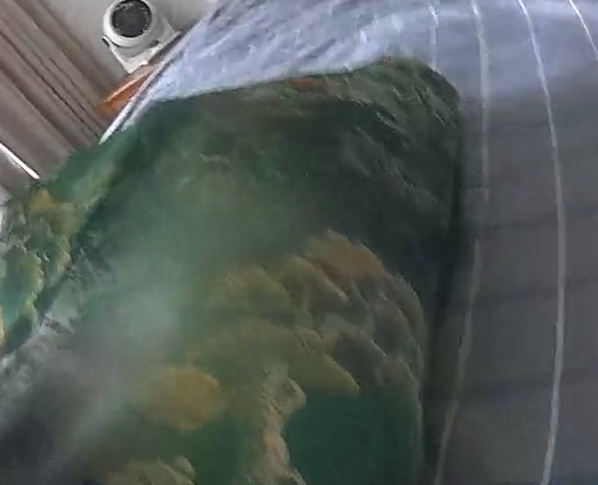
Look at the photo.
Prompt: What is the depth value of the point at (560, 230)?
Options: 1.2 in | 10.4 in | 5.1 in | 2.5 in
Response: 10.4 in

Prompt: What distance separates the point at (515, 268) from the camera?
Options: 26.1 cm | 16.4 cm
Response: 26.1 cm

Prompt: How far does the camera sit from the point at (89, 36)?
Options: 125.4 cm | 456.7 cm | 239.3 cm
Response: 239.3 cm

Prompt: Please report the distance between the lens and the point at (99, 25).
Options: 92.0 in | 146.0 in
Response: 92.0 in

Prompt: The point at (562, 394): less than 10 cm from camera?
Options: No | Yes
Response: No

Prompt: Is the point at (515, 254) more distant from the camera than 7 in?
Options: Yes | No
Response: Yes

